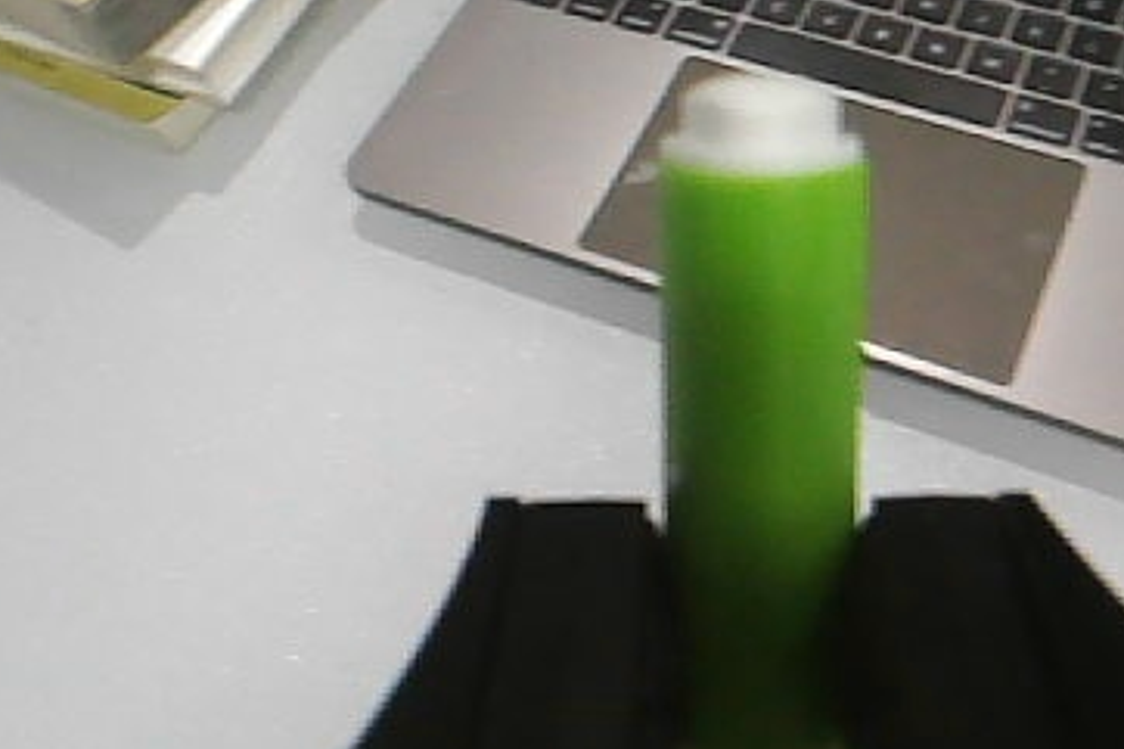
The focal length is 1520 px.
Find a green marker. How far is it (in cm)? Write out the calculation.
Pixel: (762, 163)
Edge pixels: (669, 529), (852, 529)
Apparent size = 852 - 669 = 183 px
Physical size ≈ 1.3 cm
Distance = focal length * physical size / apparent size = 1520 * 1.3 / 183 = 10.8 cm
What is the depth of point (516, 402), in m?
0.442
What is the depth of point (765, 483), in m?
0.108
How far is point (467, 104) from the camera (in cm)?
50.1
